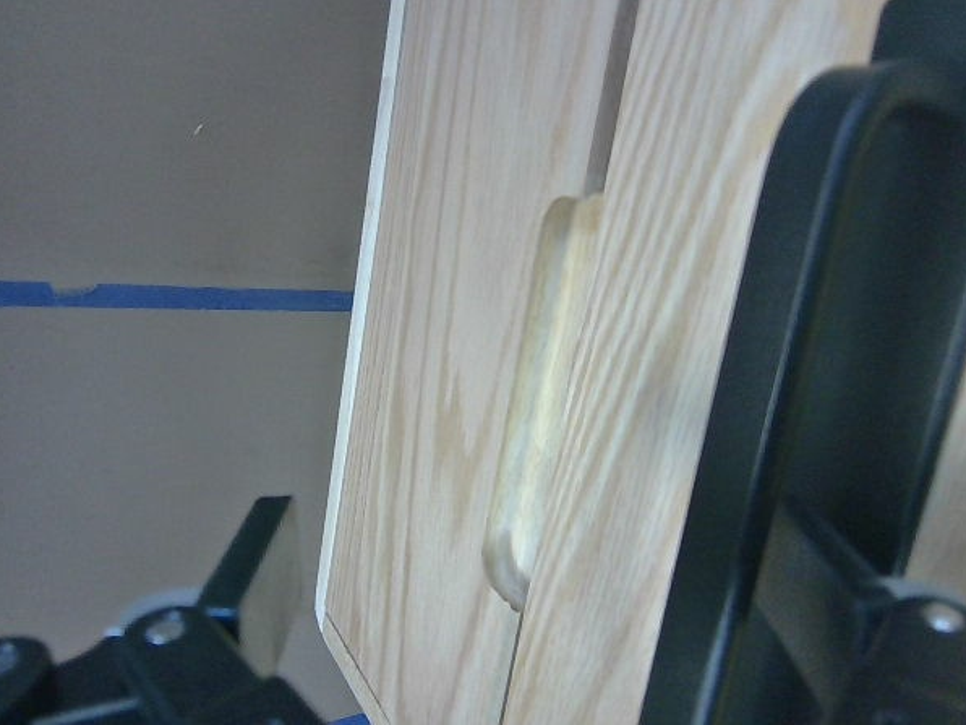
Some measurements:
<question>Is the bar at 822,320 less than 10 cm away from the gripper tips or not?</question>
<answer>yes</answer>
